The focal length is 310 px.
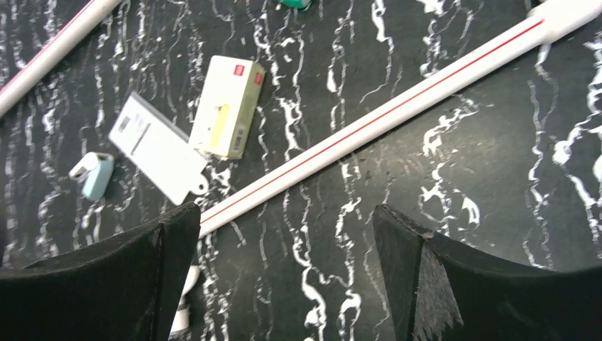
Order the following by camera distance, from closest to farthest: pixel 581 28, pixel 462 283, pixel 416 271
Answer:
pixel 462 283 < pixel 416 271 < pixel 581 28

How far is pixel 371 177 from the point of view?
1.058 ft

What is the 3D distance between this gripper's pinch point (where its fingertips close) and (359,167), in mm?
193

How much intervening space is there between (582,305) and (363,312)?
30.1cm

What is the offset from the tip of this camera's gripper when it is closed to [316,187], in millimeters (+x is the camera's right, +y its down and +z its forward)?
(25, -2, 193)

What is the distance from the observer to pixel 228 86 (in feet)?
1.145

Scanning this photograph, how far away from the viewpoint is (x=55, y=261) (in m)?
0.078

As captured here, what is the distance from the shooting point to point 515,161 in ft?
0.911

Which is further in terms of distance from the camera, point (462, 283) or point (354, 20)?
point (354, 20)

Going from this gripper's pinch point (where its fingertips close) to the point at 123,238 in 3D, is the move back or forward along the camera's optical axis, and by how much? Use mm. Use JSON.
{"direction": "back", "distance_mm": 51}

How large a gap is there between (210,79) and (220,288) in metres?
0.253

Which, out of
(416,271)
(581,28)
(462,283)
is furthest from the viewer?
(581,28)

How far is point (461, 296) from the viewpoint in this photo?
0.070 m

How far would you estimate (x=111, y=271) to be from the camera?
79 mm

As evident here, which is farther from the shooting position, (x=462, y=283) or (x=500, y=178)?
(x=500, y=178)

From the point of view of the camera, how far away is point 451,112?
299mm

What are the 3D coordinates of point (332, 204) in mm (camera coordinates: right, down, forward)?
(34, 34, 336)

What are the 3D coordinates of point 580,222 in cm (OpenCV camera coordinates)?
(23.7, 4.1, 25.9)

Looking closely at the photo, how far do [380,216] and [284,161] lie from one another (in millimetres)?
230

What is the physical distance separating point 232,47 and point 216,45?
2.5cm

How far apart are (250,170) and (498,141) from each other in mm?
263

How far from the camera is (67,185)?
491 millimetres

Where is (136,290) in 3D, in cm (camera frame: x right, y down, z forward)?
(-4.9, 3.5, 9.1)

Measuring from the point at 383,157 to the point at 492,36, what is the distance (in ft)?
0.498

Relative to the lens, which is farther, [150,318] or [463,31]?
[463,31]

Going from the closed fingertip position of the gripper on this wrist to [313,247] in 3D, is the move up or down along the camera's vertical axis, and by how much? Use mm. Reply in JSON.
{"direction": "down", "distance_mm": 64}

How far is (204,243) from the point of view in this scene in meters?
0.392
